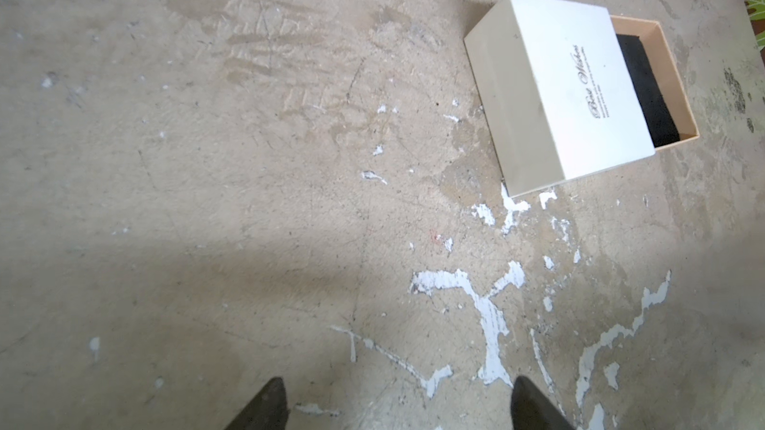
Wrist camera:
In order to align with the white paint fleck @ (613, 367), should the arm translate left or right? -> My answer: right.
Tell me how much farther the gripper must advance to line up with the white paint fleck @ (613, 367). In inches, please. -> Close to 2.9 in.
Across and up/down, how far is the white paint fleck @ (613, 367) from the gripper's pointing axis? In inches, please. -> It's 5.0 in to the right and 3.1 in down.
